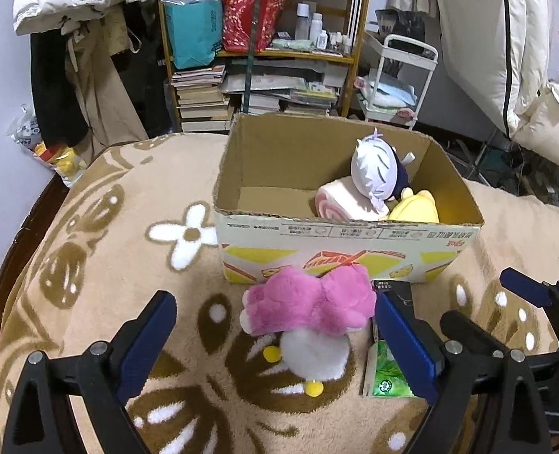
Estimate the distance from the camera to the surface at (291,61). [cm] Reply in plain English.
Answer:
82.8 centimetres, roughly.
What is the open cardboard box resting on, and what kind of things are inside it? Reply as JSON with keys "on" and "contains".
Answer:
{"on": "floral patterned blanket", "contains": "soft toys"}
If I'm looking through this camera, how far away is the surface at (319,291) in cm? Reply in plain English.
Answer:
Around 20.5 centimetres.
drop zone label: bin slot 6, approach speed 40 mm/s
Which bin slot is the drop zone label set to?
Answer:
bin slot 6
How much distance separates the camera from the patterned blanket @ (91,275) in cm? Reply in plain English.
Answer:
Estimated at 25.1 centimetres.
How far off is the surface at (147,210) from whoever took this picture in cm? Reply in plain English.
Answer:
I'd say 31.1 centimetres.
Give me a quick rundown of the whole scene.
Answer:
A cluttered room with a brown and beige floral blanket spread out in front of the camera, holding an open cardboard box with soft toys in it and more plush items in front of it. Behind it are a wooden shelf with papers and bottles, a small white rack, and clothes hanging on the left. Black and blue gripper parts show at the left and right edges.
